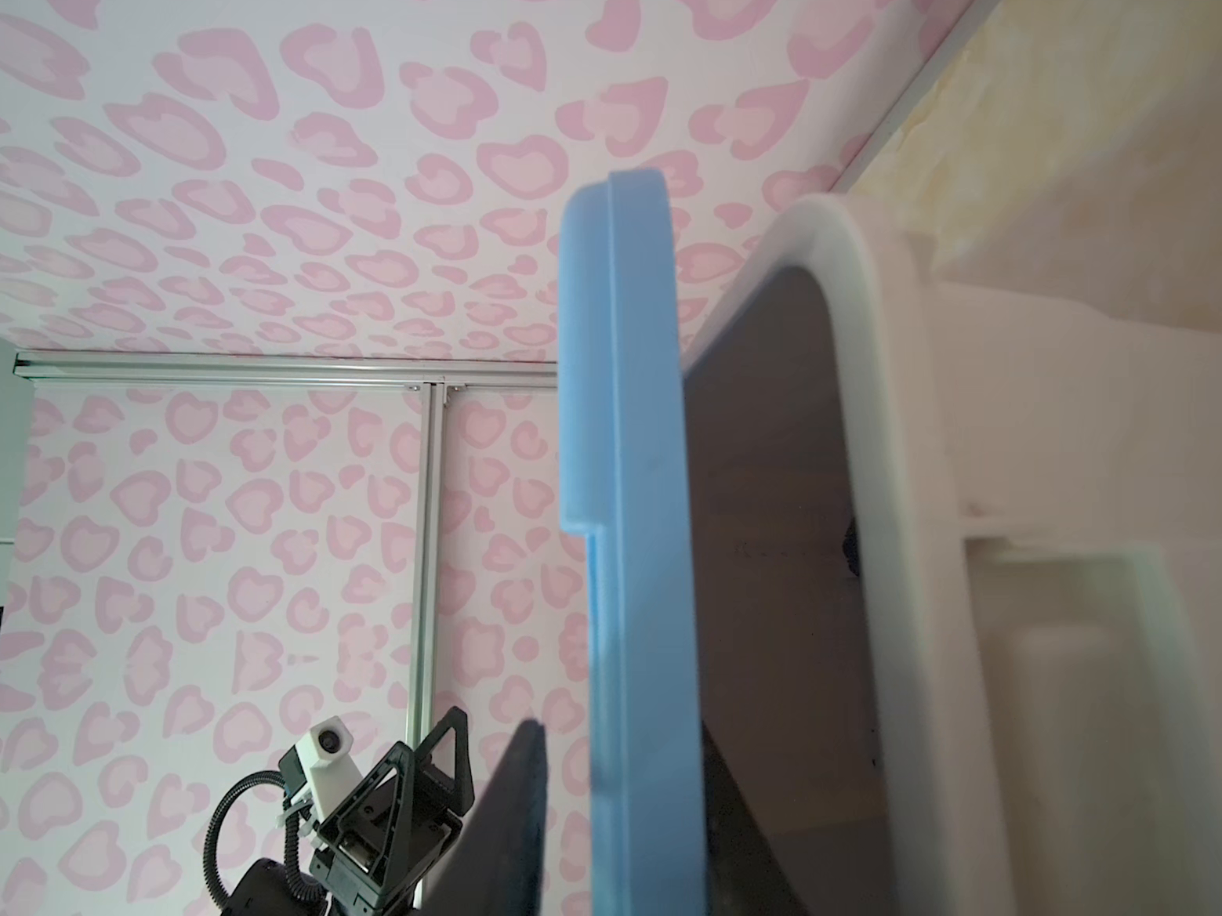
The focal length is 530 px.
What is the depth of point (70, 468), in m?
0.73
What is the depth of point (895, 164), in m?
0.34
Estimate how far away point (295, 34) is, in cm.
32.2
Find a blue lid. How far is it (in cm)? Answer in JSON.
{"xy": [625, 502], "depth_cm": 7.2}
